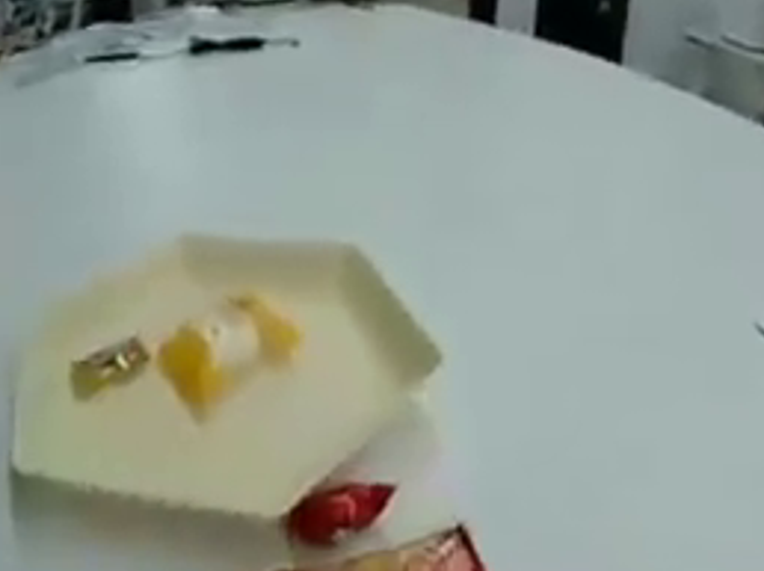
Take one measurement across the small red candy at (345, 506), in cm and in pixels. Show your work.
True span ≈ 4.3 cm
Edges: (292, 531), (391, 486)
Span in pixels = √((391 - 292)² + (531 - 486)²) = 109 px
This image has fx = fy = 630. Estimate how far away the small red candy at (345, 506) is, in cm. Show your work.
Depth = focal length · true span / span in pixels = 630 · 4.3 / 109 = 24.9 cm
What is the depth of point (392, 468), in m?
0.28
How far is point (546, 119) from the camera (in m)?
0.71
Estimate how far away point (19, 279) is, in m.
0.41
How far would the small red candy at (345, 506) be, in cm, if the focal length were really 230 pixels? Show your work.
Depth = focal length · true span / span in pixels = 230 · 4.3 / 109 = 9.1 cm
